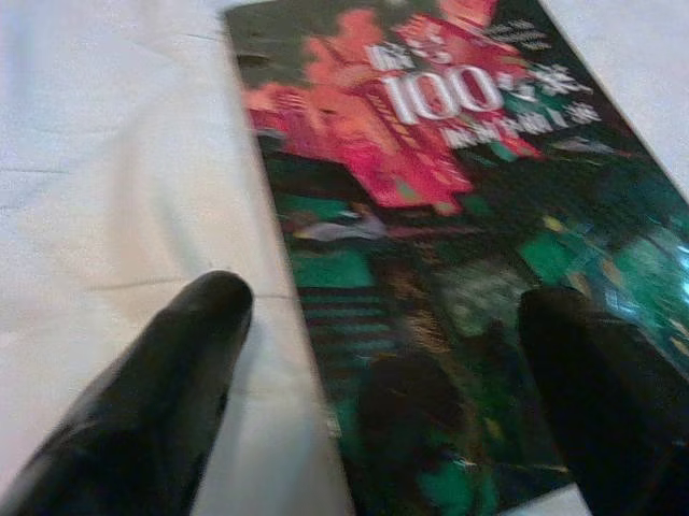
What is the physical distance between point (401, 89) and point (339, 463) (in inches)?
4.59

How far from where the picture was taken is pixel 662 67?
6.83 inches

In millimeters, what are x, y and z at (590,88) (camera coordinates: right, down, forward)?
(88, -63, 159)

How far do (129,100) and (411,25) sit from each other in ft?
0.343

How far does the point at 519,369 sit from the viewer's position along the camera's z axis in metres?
0.106

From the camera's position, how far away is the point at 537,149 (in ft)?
0.460

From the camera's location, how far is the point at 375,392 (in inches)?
3.98

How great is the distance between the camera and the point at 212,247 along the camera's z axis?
0.116m

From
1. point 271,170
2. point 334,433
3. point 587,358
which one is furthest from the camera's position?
point 271,170

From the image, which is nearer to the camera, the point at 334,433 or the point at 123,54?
the point at 334,433

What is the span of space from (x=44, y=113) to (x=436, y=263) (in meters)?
0.125

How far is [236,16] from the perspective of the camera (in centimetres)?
15.7

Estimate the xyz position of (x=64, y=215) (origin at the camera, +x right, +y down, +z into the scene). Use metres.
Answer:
(-0.077, -0.012, 0.115)

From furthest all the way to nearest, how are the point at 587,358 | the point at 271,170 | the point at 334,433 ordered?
the point at 271,170 > the point at 334,433 > the point at 587,358

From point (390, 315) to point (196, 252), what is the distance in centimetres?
5.3

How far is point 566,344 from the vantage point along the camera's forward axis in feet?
0.248

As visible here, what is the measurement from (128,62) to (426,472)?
0.152m

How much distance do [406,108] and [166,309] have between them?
3.99 inches

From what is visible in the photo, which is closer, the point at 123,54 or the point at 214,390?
the point at 214,390

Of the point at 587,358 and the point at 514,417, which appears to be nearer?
the point at 587,358

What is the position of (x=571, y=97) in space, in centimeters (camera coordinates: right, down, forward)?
(7.9, -5.8, 15.5)

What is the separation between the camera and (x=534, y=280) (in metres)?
0.118

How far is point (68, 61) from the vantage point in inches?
5.54
